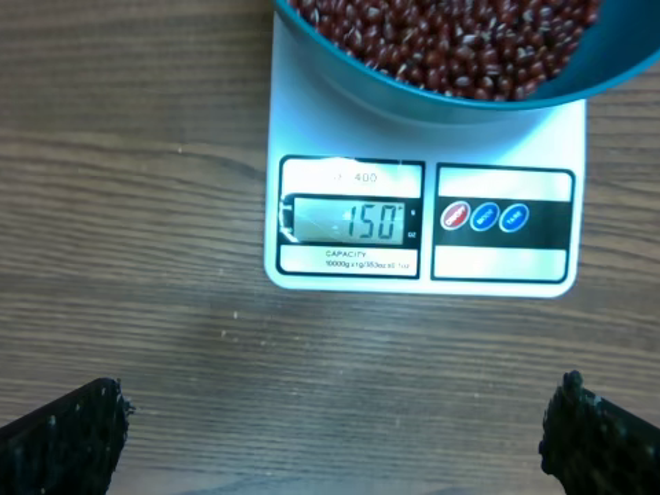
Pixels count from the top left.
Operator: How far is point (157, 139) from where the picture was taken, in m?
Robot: 0.229m
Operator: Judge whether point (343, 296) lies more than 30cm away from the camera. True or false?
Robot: False
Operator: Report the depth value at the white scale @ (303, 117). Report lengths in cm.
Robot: 20.8cm
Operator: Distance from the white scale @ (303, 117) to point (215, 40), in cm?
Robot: 7.1cm
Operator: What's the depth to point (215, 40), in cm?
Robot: 23.3cm
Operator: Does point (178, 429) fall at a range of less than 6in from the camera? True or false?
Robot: False
